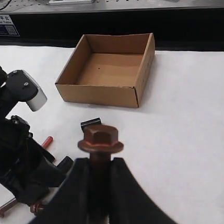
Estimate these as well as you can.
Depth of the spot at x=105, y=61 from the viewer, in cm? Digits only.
52.4

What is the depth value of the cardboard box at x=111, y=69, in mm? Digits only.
504

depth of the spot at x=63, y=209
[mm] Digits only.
74

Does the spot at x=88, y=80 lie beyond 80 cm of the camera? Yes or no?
No

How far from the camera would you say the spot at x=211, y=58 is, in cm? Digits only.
47.4

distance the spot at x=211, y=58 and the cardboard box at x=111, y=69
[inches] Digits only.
7.3

